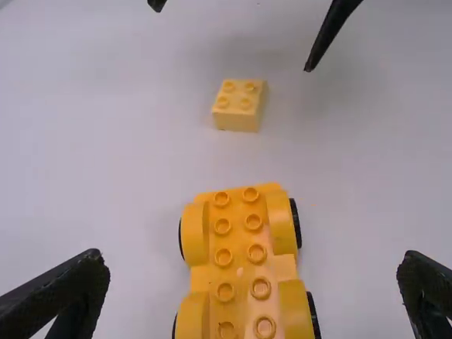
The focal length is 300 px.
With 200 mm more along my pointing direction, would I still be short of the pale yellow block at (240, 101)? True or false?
False
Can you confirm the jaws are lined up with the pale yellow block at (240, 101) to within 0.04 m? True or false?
True
